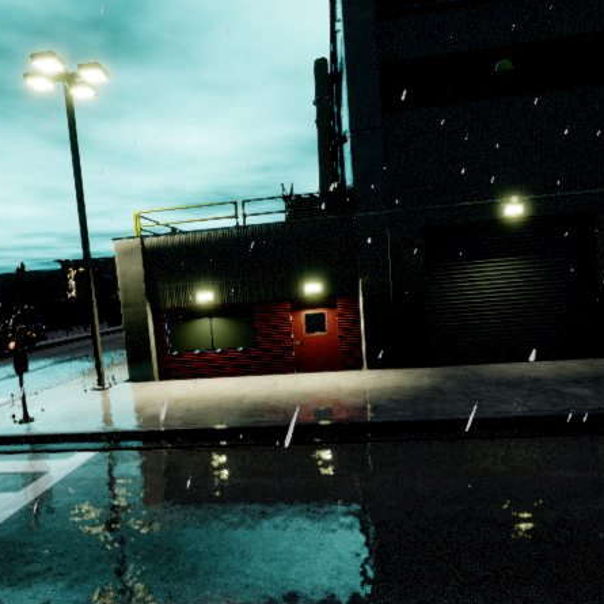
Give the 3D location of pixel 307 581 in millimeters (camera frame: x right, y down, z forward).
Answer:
(51, 2953, 4430)

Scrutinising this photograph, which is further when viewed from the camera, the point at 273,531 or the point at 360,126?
the point at 360,126

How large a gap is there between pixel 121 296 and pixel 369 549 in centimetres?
1206

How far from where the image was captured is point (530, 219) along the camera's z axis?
14.2 metres

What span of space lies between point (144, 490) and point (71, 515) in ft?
3.62

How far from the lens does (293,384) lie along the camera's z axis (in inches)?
495

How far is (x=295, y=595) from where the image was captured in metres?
4.23

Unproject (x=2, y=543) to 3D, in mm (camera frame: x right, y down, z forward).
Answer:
(-4003, 3232, 5363)

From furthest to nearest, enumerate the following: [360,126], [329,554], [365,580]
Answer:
1. [360,126]
2. [329,554]
3. [365,580]

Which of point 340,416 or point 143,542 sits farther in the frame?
point 340,416

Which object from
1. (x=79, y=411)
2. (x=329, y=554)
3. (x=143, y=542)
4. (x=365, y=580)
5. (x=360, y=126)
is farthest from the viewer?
(x=360, y=126)

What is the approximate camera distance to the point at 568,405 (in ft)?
29.9

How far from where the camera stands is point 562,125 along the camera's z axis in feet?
44.6

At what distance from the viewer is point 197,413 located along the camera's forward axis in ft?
33.3

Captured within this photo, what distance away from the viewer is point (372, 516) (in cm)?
566

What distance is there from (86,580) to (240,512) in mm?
2070

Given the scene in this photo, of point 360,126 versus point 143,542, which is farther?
point 360,126

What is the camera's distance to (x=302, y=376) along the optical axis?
1365 centimetres

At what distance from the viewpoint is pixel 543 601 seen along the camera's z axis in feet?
13.3

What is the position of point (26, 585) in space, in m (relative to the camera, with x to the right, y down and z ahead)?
(-3.09, 3.19, 4.50)

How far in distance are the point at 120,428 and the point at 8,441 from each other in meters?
2.58

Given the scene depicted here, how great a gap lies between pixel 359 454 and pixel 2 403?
11.1 m

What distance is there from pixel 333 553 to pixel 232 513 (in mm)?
1656
